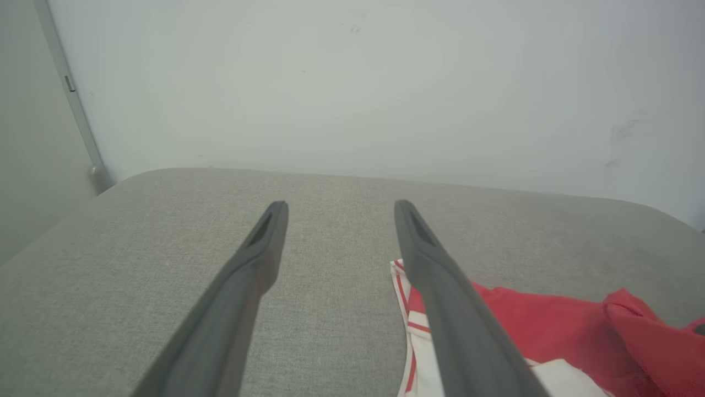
- the garment at pixel (551,331) camera depth: 231 millimeters
- the spot at pixel (90,240) camera depth: 311 millimeters
- the spot at pixel (378,361) camera depth: 219 millimeters
- the spot at pixel (269,113) camera depth: 662 millimeters
- the spot at pixel (310,86) camera depth: 629 millimeters
- the spot at pixel (605,114) camera depth: 658 millimeters
